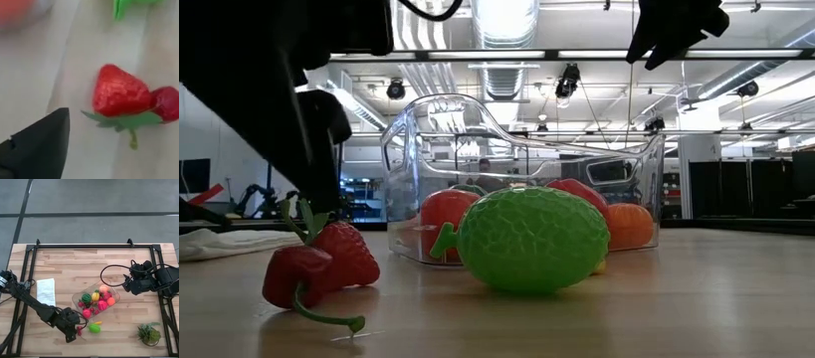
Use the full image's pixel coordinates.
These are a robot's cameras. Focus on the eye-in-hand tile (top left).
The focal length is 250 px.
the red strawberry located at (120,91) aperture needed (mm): 31
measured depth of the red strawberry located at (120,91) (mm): 133
